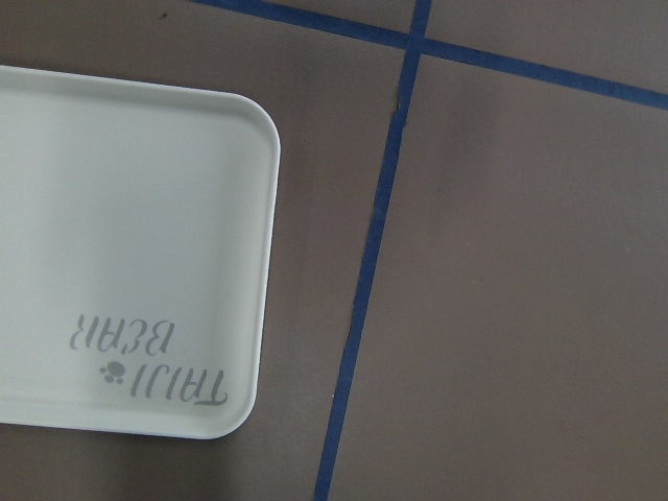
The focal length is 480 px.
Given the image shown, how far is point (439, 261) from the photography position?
332 millimetres

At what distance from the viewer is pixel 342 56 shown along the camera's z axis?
314 millimetres

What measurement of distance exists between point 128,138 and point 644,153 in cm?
34.7

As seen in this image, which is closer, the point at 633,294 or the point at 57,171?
the point at 57,171

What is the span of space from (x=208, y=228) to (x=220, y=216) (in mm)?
11

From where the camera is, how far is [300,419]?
1.099 ft

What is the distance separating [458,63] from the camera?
31.9 cm

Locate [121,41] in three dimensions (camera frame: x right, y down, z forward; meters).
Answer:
(-0.134, -0.131, 0.303)

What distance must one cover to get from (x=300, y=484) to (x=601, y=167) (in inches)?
12.02

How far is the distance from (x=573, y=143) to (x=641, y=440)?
0.225 metres

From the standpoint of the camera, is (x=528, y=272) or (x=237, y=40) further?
(x=528, y=272)

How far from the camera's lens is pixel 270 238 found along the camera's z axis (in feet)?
1.044

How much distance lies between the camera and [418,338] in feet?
1.101

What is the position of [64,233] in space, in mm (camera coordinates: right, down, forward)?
(-175, -10, 310)

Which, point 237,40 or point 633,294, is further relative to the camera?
point 633,294

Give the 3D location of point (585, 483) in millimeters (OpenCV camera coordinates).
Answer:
(185, 174, 355)

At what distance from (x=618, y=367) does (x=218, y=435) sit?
11.29 inches

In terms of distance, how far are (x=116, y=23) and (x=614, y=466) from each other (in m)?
0.461

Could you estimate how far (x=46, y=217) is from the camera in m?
0.309

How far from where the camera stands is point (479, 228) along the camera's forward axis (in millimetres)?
331

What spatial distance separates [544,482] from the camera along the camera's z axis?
35.3 cm
